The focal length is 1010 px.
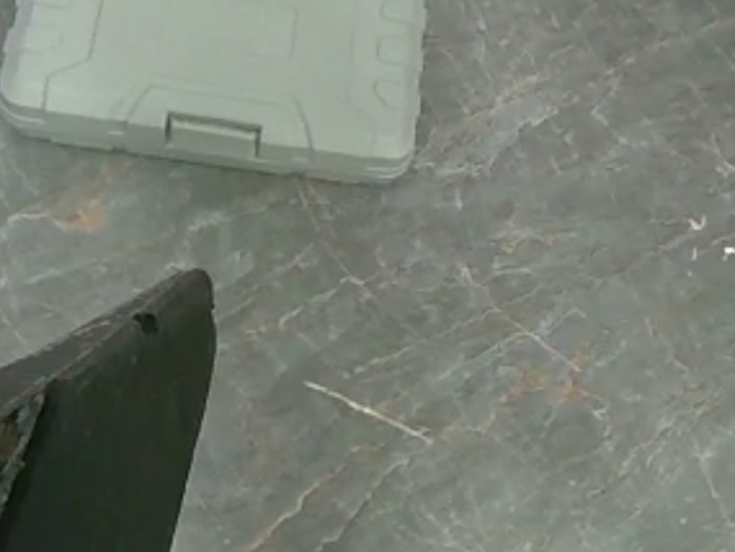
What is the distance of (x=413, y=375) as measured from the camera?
51.9cm

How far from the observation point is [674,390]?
540 millimetres

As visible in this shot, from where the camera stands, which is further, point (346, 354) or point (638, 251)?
point (638, 251)

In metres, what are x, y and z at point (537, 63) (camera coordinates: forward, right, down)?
(0.584, 0.101, -0.126)

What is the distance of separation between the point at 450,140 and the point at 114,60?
182 millimetres

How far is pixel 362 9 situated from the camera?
518 millimetres

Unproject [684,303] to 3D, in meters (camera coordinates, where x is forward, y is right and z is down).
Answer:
(0.556, 0.178, 0.016)

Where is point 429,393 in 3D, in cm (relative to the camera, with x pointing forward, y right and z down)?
(51.8, 3.2, 5.8)

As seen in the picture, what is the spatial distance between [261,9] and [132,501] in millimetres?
417

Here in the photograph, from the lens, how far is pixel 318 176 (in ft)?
1.735

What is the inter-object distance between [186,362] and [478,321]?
0.399 meters

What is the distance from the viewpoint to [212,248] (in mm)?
520

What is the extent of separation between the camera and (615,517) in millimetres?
515

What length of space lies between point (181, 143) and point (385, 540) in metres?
0.212

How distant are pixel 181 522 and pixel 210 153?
0.171m

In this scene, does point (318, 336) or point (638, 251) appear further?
point (638, 251)

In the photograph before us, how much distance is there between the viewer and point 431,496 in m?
0.503

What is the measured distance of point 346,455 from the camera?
502 mm

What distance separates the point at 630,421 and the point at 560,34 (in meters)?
0.232

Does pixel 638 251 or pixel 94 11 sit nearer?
pixel 94 11

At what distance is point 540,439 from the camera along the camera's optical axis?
520mm
